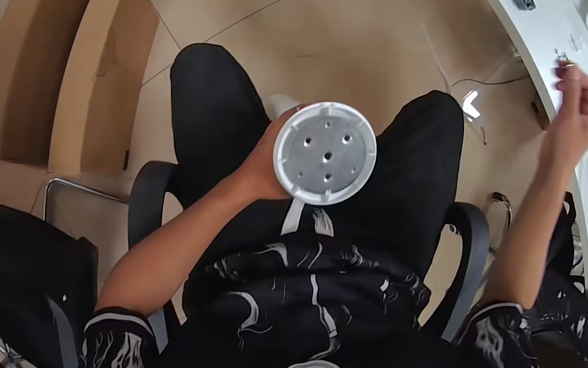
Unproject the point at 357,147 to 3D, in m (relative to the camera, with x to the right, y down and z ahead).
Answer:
(0.066, -0.038, 0.295)

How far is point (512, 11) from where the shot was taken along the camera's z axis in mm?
351

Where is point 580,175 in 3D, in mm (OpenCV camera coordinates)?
(602, -3, 393)

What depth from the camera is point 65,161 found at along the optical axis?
0.47 metres

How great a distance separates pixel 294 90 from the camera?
3.479ft

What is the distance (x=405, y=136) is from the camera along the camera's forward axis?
0.51 meters

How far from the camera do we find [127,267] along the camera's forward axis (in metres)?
0.29

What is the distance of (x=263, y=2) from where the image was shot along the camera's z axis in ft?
3.33

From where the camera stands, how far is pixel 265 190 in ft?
1.05

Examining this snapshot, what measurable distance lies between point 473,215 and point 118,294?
563 mm

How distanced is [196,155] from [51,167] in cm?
37.9

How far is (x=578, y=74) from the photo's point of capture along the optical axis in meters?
0.18

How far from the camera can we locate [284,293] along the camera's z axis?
364 millimetres

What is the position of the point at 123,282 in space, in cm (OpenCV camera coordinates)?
(-19.6, 11.6, 28.0)
